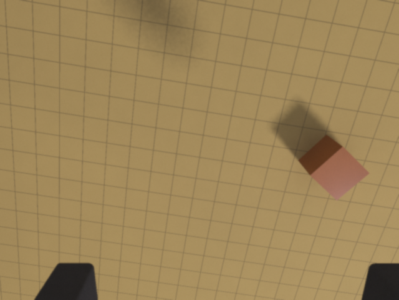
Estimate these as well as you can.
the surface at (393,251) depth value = 16.2 centimeters
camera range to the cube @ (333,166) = 12.7 centimeters
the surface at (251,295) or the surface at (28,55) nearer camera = the surface at (28,55)
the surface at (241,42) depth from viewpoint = 12.8 centimeters
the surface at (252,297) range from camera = 17.4 centimeters
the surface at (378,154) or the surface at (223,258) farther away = the surface at (223,258)
